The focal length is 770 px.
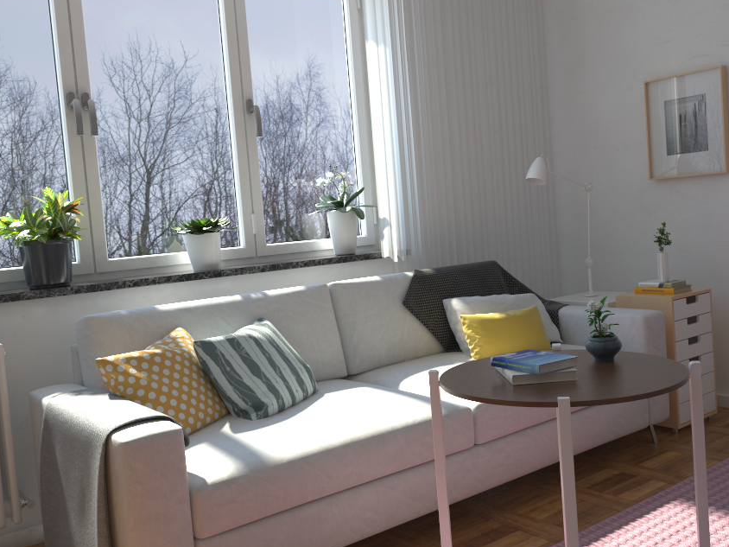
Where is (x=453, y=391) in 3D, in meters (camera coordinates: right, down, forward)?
(0.22, 0.28, 1.84)

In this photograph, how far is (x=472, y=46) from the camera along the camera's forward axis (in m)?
4.12

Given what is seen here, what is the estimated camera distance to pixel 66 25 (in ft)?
10.3

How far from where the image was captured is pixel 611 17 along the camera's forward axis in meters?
4.20

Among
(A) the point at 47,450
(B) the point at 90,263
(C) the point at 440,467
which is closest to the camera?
(C) the point at 440,467

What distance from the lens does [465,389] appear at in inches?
72.7

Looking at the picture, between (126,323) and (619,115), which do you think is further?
(619,115)

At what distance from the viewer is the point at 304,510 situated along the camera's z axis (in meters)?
2.25

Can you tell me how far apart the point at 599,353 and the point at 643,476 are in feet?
4.15

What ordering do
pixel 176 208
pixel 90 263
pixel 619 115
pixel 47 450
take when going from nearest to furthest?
pixel 47 450 < pixel 90 263 < pixel 176 208 < pixel 619 115

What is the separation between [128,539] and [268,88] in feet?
7.81

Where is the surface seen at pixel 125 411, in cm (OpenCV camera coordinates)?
(-67, 39, 216)

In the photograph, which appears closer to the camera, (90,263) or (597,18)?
(90,263)

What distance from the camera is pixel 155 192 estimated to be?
3418 mm

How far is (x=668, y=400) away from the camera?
11.1 feet

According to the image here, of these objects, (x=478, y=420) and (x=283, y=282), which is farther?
(x=283, y=282)

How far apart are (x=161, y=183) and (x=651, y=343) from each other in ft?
7.45

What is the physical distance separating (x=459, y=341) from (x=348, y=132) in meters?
1.31

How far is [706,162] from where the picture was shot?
381 centimetres

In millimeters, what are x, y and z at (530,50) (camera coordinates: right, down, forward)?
(962, -1288, 4395)

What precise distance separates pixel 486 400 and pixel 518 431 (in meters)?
1.16

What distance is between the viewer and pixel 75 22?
317 centimetres

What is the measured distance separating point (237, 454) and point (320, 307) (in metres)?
1.06
